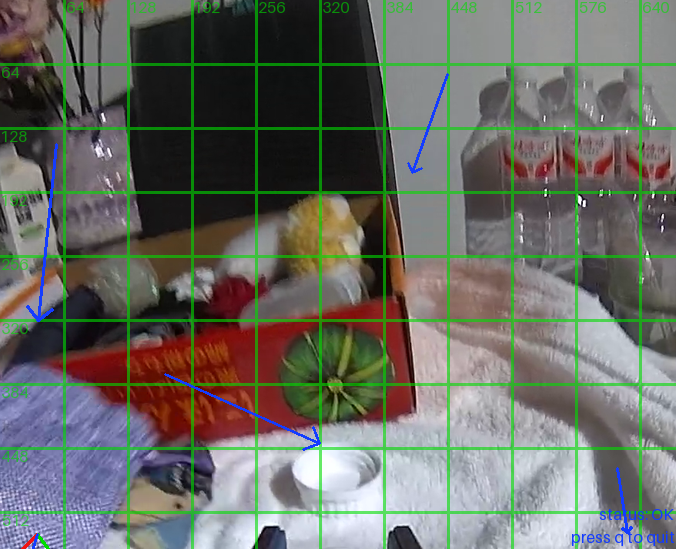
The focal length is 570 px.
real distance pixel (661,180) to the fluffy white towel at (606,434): 39.6 cm.
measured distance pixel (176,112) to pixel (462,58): 29.8 cm.
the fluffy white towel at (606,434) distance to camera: 23.2 cm.
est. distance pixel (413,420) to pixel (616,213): 20.6 cm.
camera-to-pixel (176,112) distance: 55.5 cm.
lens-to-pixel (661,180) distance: 51.9 cm.
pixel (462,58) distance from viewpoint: 57.7 cm.
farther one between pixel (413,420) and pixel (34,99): Pixel (34,99).
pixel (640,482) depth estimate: 19.9 cm.
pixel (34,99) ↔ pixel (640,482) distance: 65.9 cm.
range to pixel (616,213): 35.8 cm.
